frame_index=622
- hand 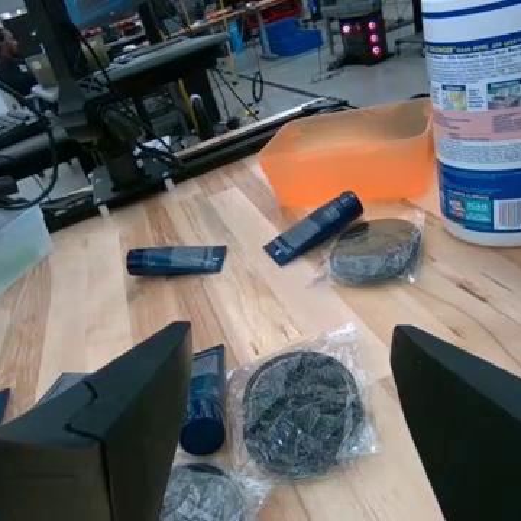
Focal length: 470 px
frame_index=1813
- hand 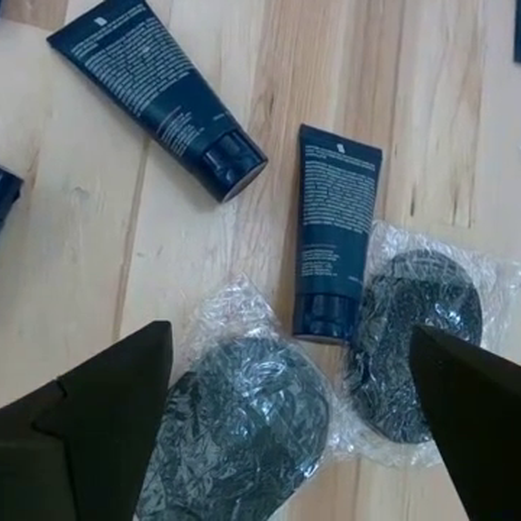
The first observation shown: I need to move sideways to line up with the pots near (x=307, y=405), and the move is 2.6 cm to the right.
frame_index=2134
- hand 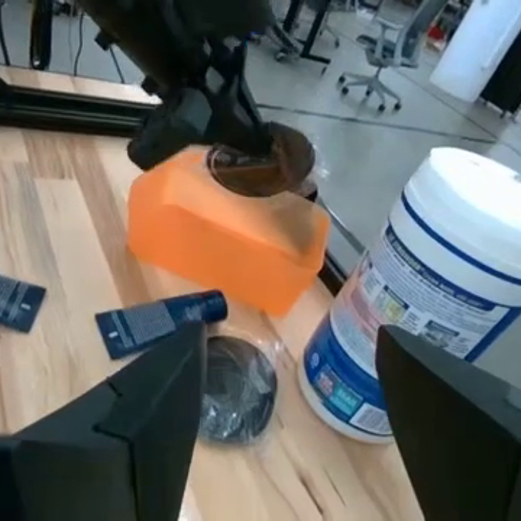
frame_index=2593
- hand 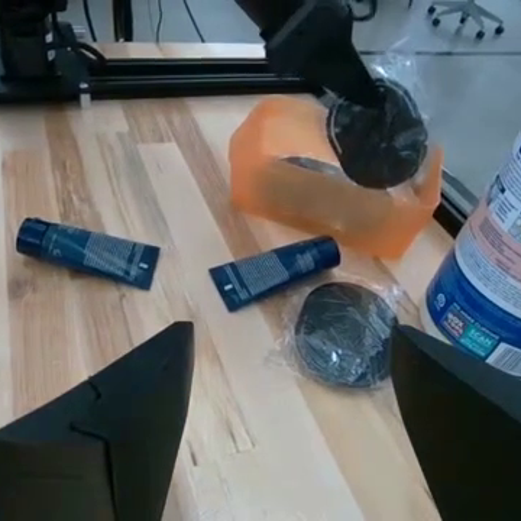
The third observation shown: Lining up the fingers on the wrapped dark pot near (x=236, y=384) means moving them 2.0 cm to the left and 16.1 cm down.
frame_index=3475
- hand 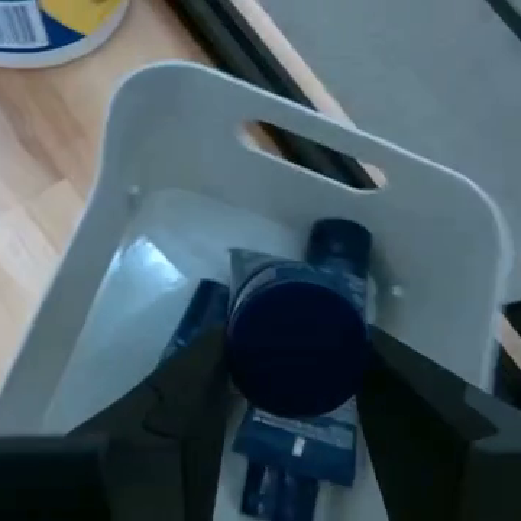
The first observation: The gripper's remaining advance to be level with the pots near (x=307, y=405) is 14.5 cm.
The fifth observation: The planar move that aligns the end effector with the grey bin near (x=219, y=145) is 2.2 cm to the left and 3.4 cm up.
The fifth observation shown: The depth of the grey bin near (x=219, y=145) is 18.3 cm.
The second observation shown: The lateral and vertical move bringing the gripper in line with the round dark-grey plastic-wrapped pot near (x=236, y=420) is 1.6 cm to the left and 7.8 cm down.
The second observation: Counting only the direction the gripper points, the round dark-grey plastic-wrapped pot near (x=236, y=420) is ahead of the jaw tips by 7.0 cm.
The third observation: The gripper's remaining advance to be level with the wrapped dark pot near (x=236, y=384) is 21.4 cm.
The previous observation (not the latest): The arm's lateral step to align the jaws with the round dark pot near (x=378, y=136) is 9.3 cm to the right.
